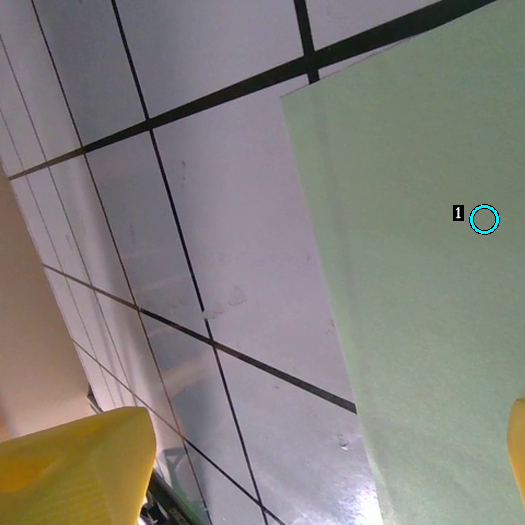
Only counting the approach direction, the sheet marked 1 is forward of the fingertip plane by eleven millimetres.
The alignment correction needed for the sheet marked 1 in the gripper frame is thirty millimetres right and forty-four millimetres up.
